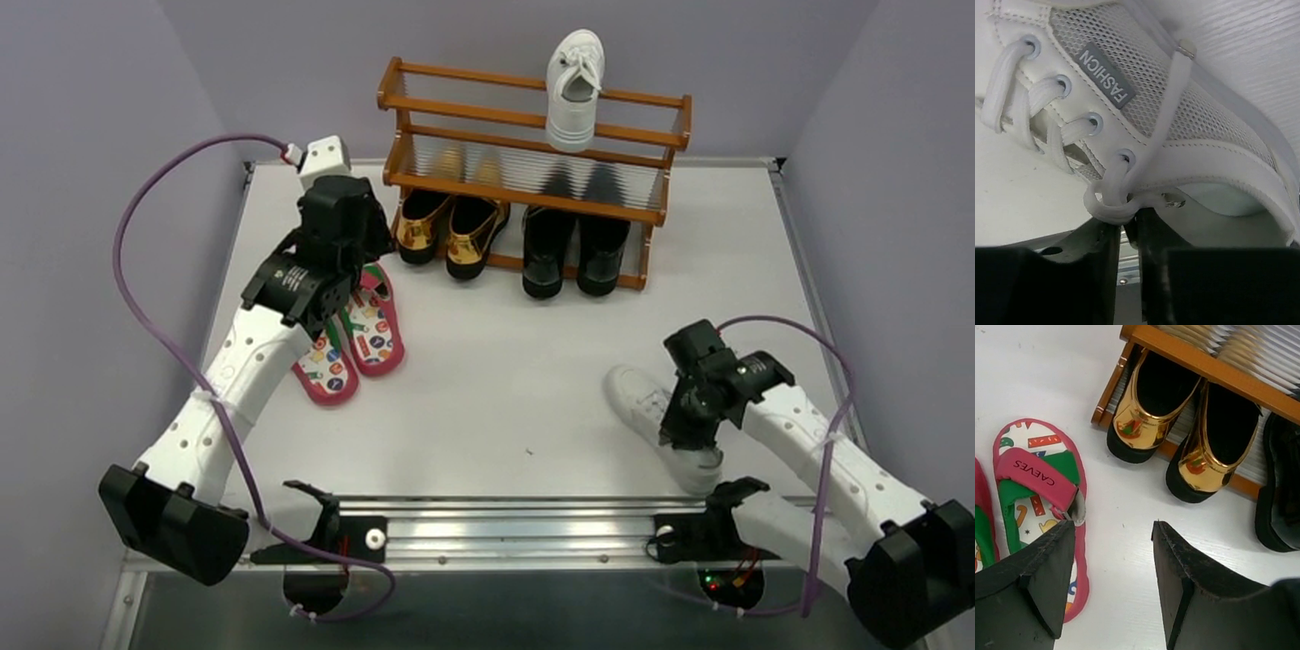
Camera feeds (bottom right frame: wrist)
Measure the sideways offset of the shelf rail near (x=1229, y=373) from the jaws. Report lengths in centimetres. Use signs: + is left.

-11.4

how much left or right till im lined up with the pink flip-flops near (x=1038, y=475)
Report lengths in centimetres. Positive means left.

8.7

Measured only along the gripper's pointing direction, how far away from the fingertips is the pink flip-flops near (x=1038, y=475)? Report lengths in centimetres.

14.6

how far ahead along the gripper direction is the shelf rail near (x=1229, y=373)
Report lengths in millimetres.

219

